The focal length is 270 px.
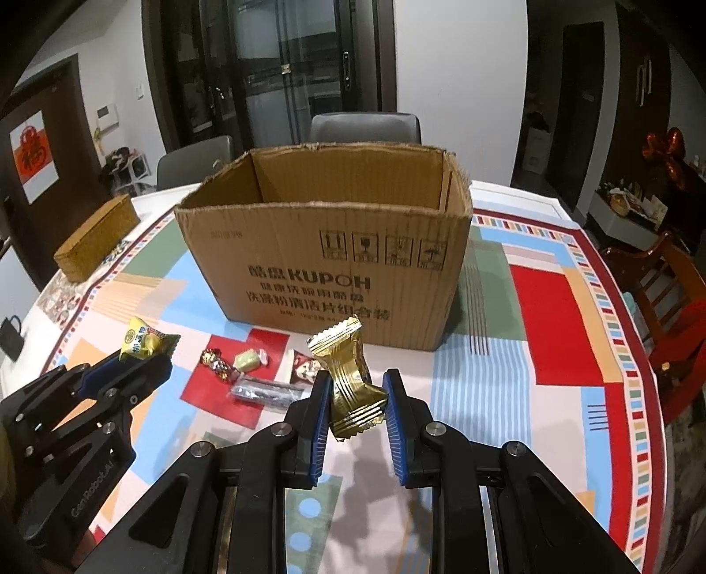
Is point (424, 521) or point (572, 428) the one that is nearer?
point (424, 521)

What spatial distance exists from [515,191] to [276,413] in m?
0.63

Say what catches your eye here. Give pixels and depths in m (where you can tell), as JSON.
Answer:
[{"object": "gold foil snack", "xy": [348, 380], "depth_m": 0.115}, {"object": "wooden chair", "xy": [666, 287]}, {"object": "silver packet", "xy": [264, 393], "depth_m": 0.215}]

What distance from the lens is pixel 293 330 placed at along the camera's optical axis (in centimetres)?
27.0

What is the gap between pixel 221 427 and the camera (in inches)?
8.19

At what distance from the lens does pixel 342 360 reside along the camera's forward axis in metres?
0.12

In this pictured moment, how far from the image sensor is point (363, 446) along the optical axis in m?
0.20

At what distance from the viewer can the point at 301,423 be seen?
0.08m

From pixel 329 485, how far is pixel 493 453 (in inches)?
6.26

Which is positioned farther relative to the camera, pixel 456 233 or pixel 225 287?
pixel 225 287

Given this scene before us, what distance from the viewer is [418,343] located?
24.2cm

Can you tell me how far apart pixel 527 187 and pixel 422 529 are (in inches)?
120.07

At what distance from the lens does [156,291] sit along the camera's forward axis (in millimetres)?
342

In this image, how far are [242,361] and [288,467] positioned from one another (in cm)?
20.5

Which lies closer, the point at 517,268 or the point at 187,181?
the point at 517,268

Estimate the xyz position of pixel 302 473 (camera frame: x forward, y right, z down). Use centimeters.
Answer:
(6.1, -1.5, 4.5)

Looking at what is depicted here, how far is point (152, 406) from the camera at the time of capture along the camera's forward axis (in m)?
0.22

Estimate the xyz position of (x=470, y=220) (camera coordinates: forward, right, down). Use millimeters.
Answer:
(143, 65, -48)
